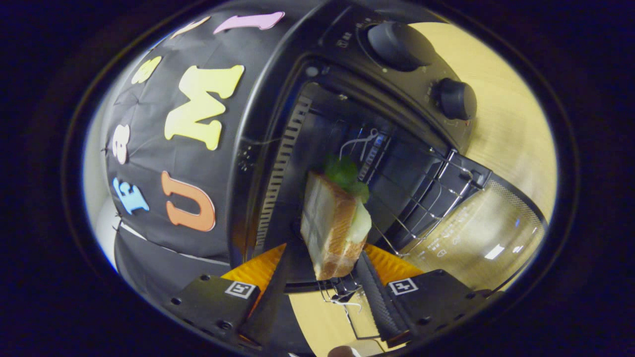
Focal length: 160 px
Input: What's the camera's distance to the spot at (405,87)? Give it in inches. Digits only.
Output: 2.6
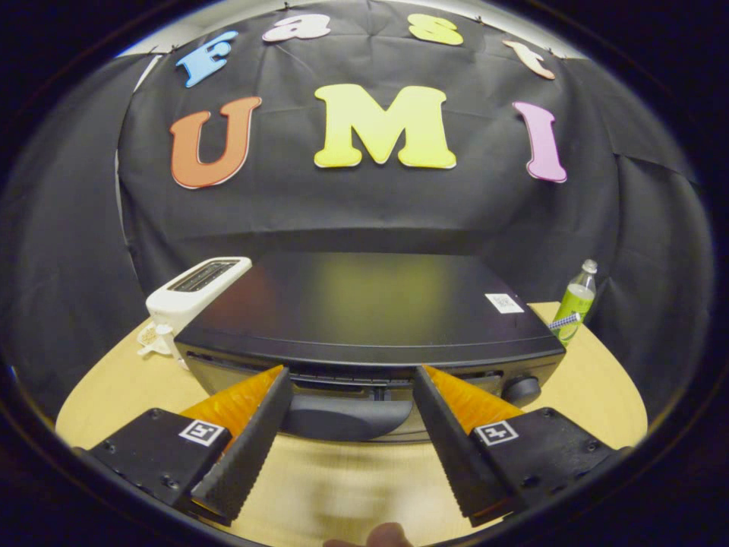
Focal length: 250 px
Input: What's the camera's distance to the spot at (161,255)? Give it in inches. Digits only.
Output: 22.6
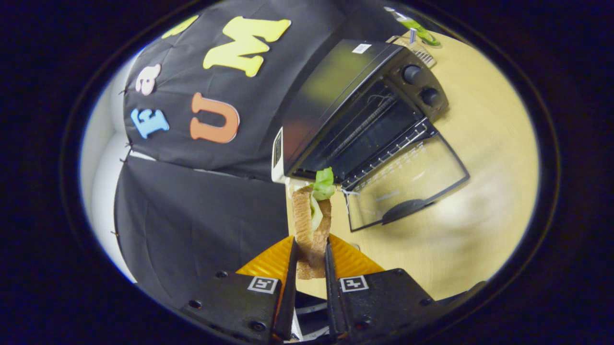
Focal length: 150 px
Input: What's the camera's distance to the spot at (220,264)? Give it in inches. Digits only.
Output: 25.8
